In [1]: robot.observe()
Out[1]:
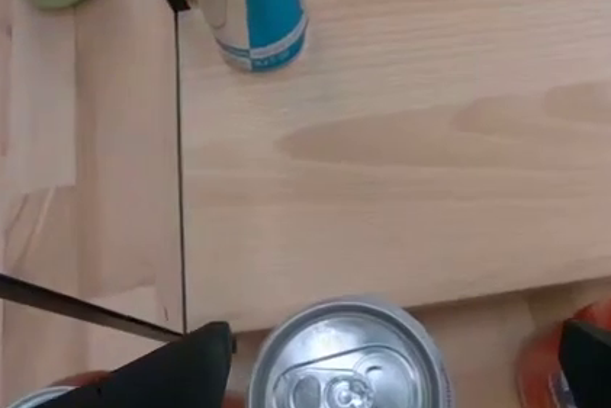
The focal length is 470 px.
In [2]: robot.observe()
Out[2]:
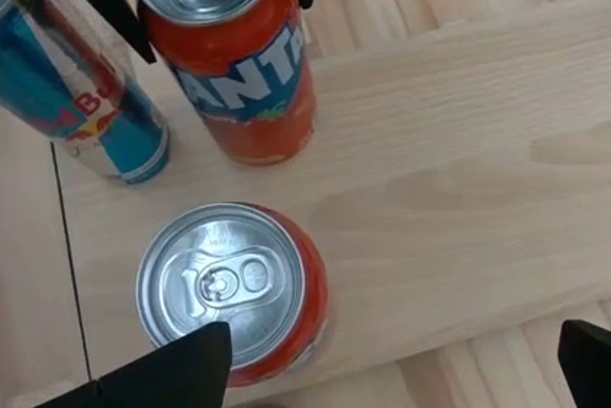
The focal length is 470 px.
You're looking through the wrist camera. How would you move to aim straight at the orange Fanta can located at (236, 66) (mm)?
Translate 59 mm to the left and 62 mm up.
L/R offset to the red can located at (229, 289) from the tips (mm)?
My estimate is 51 mm to the left.
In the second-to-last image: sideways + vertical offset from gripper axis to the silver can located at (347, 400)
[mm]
Translate 13 mm to the left and 27 mm down.
